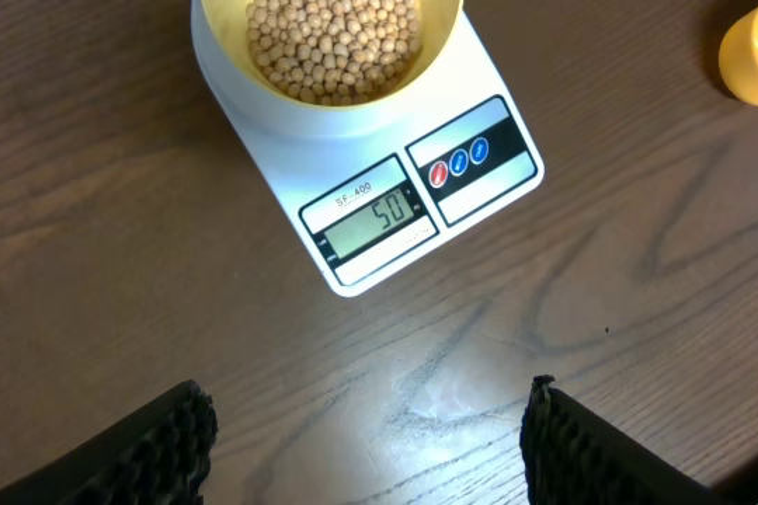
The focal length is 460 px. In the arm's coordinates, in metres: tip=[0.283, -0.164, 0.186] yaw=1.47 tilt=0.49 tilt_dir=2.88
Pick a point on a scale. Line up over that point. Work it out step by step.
Scale: at (383, 226)
Going straight down, the gripper lands at: (344, 314)
Error right in the picture ≈ 0.022 m
Error up in the picture ≈ 0.053 m
Picture right, in the arm's axes = (cos(yaw), sin(yaw)) = (cos(1.47), sin(1.47)) = (0.101, 0.995)
Picture up, in the arm's axes = (-sin(yaw), cos(yaw)) = (-0.995, 0.101)
Move = error right × picture right + error up × picture up = 0.022 × (0.101, 0.995) + 0.053 × (-0.995, 0.101) = (-0.051, 0.027) m
New position = tip + move = (0.283, -0.164) + (-0.051, 0.027) = (0.232, -0.137) m
Distance to move = √((-0.051)² + 0.027²) = 0.058 m
Lined up already (within 0.02 m)? 0.058 ≥ 0.02, so no
